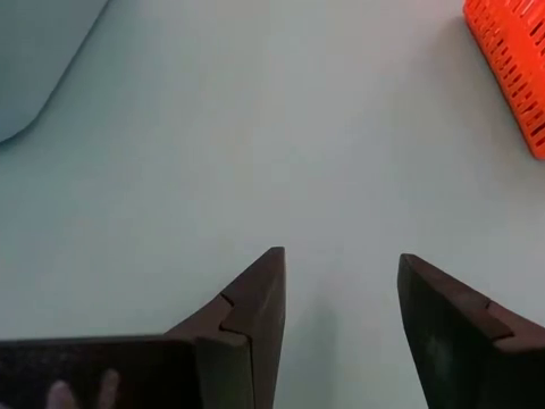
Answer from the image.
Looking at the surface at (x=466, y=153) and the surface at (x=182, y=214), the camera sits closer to the surface at (x=182, y=214).
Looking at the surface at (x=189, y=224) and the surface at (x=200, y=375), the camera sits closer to the surface at (x=200, y=375).
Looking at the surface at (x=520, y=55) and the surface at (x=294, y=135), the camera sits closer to the surface at (x=294, y=135).
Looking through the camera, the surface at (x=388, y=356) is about 4.8 in away.
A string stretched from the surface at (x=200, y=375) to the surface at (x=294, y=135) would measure 4.8 in.
